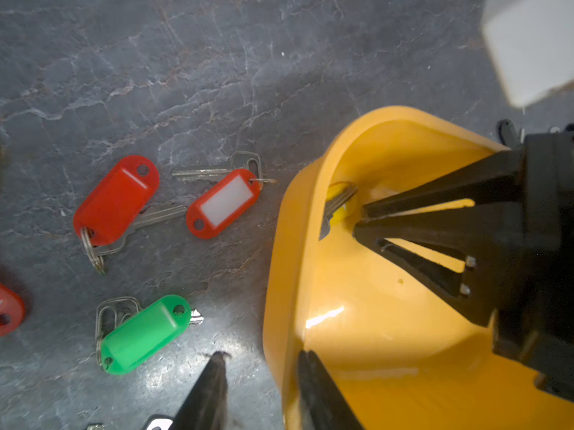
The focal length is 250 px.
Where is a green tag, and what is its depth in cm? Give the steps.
Position in the image: (160, 323)
Opposite edges: (132, 317), (157, 350)
Size in the image = √((157 - 132)² + (350 - 317)²) = 41 px
True size ≈ 2.2 cm
Distance from the camera = focal length · true size / size in the image = 250 · 2.2 / 41 = 13.4 cm
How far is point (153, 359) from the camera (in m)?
0.136
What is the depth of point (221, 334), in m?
0.149
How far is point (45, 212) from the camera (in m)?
0.118
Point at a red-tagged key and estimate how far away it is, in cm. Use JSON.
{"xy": [111, 206], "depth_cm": 12.4}
